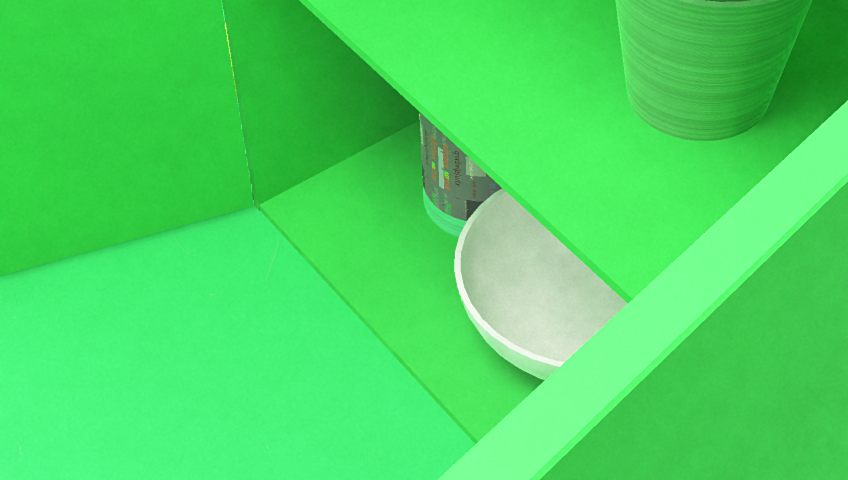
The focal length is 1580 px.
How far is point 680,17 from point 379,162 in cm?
35.7

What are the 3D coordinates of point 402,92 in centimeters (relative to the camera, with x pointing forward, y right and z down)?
(65.8, -0.9, -6.2)

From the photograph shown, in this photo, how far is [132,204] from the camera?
0.857 m

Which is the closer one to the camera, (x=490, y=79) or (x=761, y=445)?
(x=761, y=445)

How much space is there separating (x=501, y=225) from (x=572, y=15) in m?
0.172

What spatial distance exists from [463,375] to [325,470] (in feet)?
0.284

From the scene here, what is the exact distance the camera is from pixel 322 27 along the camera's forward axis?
0.831m

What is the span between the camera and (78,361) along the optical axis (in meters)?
0.823

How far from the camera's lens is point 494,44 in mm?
672

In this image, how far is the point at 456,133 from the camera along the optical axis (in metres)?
0.636

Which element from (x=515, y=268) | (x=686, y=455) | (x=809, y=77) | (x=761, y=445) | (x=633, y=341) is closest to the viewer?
(x=633, y=341)

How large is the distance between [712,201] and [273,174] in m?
0.335

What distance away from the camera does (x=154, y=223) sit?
0.873m

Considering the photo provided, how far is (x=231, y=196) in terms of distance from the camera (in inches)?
34.58

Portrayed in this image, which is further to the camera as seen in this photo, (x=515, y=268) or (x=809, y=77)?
(x=515, y=268)

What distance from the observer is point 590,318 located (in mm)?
820

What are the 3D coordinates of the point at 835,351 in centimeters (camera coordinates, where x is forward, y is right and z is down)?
(40.5, 10.6, 2.9)

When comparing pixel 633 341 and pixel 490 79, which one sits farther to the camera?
pixel 490 79

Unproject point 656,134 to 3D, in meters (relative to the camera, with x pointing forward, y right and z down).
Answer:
(0.633, 0.093, -0.042)

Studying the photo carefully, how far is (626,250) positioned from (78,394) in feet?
1.121

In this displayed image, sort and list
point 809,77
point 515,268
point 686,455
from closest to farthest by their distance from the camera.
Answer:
1. point 686,455
2. point 809,77
3. point 515,268

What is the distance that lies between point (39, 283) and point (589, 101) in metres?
0.359

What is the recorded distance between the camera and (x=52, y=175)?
82.2 cm
